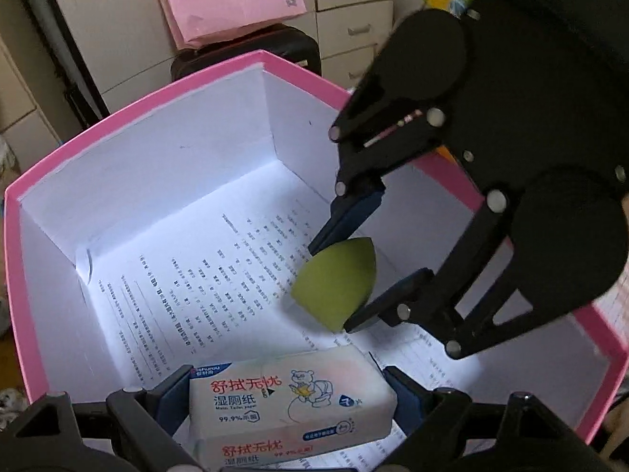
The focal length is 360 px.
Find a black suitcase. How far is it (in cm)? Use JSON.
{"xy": [283, 41], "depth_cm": 70.9}
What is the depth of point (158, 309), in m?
0.24
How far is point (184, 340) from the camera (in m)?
0.23
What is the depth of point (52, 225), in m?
0.21
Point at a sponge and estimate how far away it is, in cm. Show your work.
Location: (336, 281)
Opposite edges: (308, 312), (372, 243)
Size in pixels = √((372 − 308)² + (312 − 243)²) = 94 px
Real size ≈ 5.1 cm
Distance from the camera = focal length × real size / size in pixels = 360 × 5.1 / 94 = 19.5 cm
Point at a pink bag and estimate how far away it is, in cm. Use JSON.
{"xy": [199, 22], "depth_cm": 61.3}
